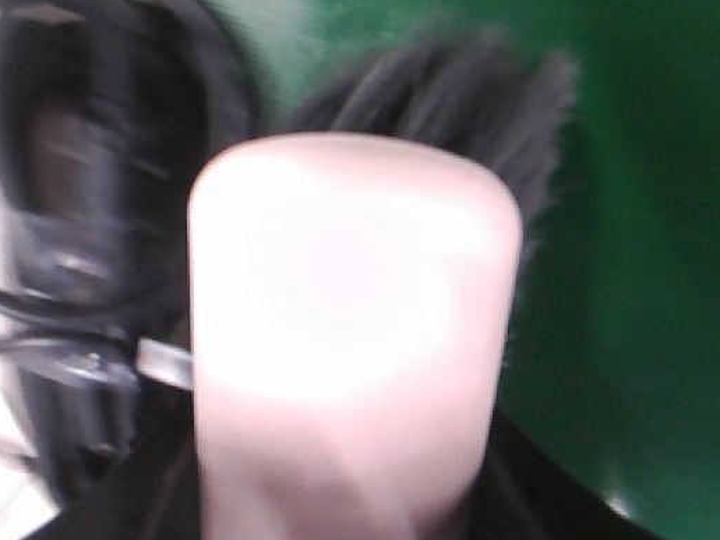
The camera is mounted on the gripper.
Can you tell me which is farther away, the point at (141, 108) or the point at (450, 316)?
The point at (141, 108) lies farther out.
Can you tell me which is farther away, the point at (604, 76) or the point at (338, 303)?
The point at (604, 76) lies farther out.
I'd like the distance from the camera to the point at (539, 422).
Its depth is about 16.2 cm.
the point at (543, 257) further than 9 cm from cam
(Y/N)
Y
